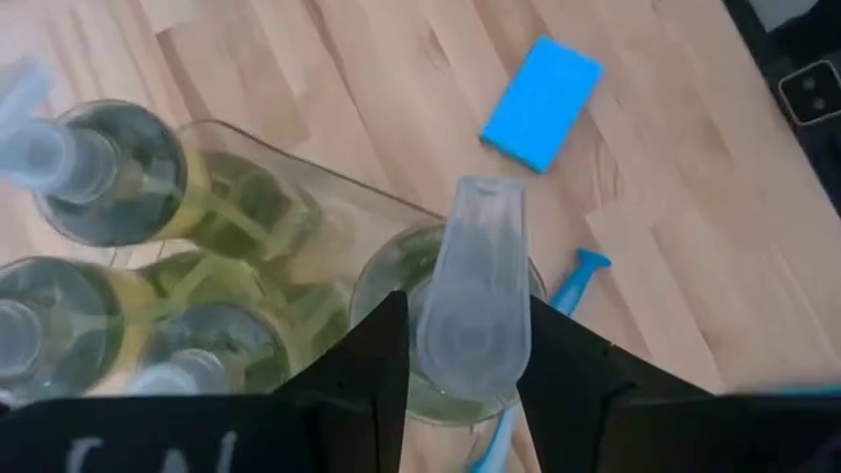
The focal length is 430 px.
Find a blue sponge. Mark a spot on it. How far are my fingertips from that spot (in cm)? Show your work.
Where the fingertips would meet: at (463, 315), depth ≈ 11.0 cm
Blue sponge: at (549, 90), depth ≈ 35.7 cm
Forward = object depth − fingertip depth = 35.7 − 11.0 = 24.7 cm
Right of the fingertips ≈ 9.6 cm
Down from the fingertips ≈ -14.6 cm
Total distance = √(forward² + right² + down²) = √(24.7² + 9.6² + (-14.6)²) = 30.3 cm
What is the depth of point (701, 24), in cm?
37.3
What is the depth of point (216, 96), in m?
0.381
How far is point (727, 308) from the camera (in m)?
0.356
